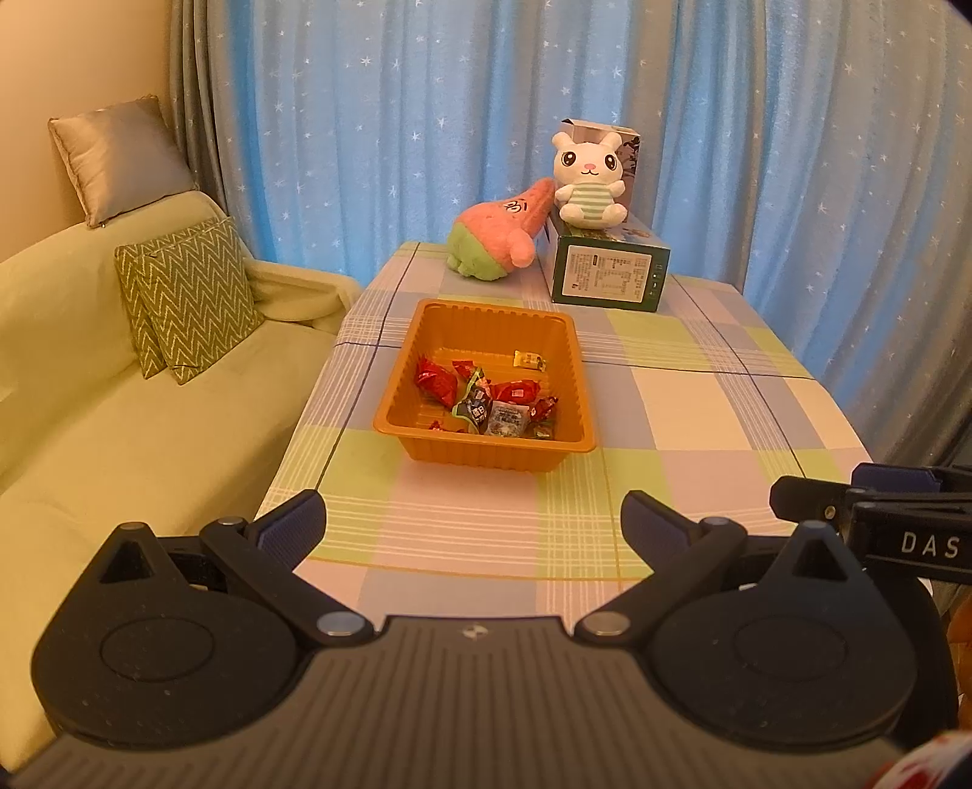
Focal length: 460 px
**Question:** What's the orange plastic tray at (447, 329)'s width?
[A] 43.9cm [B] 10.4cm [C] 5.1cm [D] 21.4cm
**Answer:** [D]

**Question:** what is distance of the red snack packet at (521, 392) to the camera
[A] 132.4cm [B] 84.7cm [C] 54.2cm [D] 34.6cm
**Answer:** [C]

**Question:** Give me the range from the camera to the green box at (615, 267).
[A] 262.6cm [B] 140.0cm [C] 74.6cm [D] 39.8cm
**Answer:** [C]

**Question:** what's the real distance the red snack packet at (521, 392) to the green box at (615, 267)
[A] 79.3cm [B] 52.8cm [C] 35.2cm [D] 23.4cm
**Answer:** [C]

